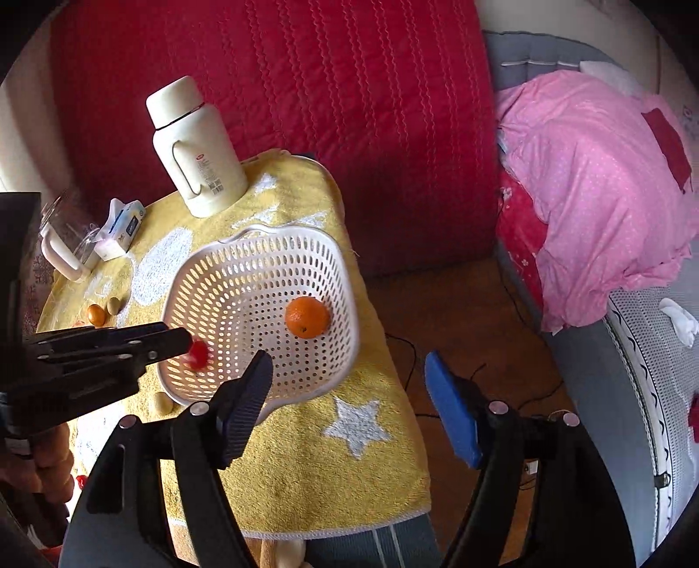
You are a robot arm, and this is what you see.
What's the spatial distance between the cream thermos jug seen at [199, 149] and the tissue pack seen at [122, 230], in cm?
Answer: approx. 26.5 centimetres
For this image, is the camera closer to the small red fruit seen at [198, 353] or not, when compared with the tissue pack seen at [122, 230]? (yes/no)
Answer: yes
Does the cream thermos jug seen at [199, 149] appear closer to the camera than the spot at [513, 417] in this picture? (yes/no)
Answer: no
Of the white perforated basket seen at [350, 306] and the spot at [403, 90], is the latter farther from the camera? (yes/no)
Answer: yes
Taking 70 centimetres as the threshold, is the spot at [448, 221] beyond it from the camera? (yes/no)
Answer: yes
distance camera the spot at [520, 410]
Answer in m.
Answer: approx. 0.741 metres
